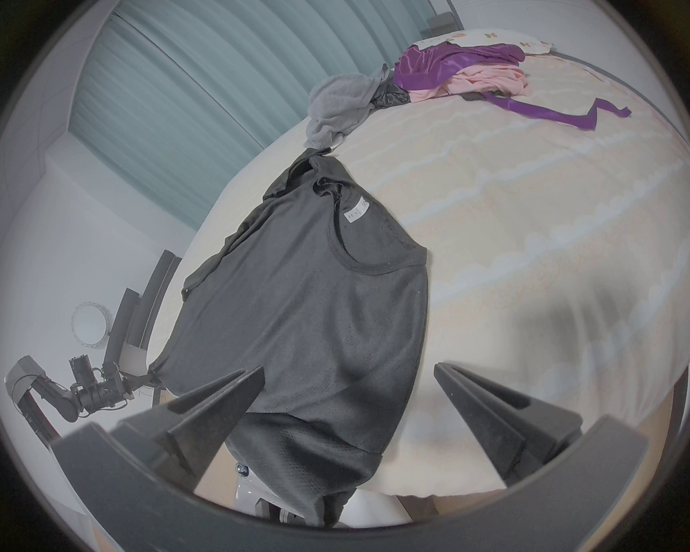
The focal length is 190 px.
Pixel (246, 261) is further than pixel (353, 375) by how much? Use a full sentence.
Along the optical axis, pixel (246, 261) is offset behind pixel (353, 375) by 0.171 meters.
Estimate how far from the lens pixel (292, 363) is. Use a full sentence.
The photo places pixel (292, 363) at a depth of 0.145 meters.
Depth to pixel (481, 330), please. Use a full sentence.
Relative to the camera, pixel (481, 330) sits at a depth of 0.091 meters.
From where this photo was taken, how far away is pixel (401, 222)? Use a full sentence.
From the lens, pixel (401, 222) is about 0.162 meters away.
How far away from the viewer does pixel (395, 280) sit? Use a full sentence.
Looking through the camera, pixel (395, 280) is about 0.135 meters away.
